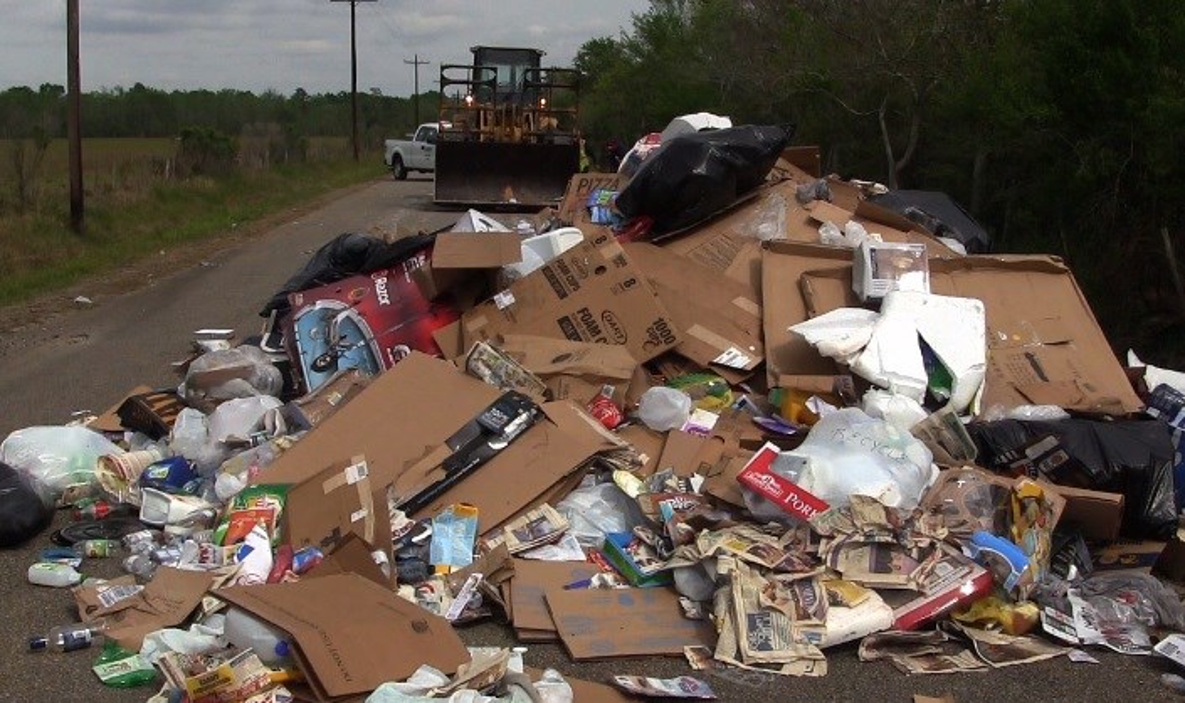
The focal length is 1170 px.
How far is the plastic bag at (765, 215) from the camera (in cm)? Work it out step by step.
Edges: (771, 193), (770, 240)
True span ≈ 28.9 cm
Span in pixels = sqrt((771 - 770)^2 + (240 - 193)^2) = 47 px
Distance from the camera = focal length * true span / span in pixels = 1170 * 28.9 / 47 = 719.4 cm
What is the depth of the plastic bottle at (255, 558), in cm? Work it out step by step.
Edges: (256, 525), (254, 584)
True span ≈ 21.6 cm
Span in pixels = sqrt((256 - 254)^2 + (584 - 525)^2) = 59 px
Distance from the camera = focal length * true span / span in pixels = 1170 * 21.6 / 59 = 428.3 cm
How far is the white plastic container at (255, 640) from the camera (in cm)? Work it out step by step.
Edges: (224, 619), (293, 661)
True span ≈ 24.6 cm
Span in pixels = sqrt((293 - 224)^2 + (661 - 619)^2) = 81 px
Distance from the camera = focal length * true span / span in pixels = 1170 * 24.6 / 81 = 355.3 cm
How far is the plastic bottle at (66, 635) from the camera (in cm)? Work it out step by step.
Edges: (28, 646), (105, 632)
True span ≈ 25.4 cm
Span in pixels = sqrt((105 - 28)^2 + (646 - 632)^2) = 78 px
Distance from the camera = focal length * true span / span in pixels = 1170 * 25.4 / 78 = 381.0 cm
